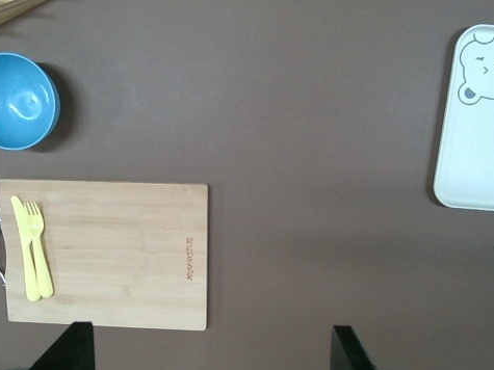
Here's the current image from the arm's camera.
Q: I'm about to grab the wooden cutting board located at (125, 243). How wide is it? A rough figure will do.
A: 32 cm
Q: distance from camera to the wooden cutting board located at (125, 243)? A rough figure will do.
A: 63 cm
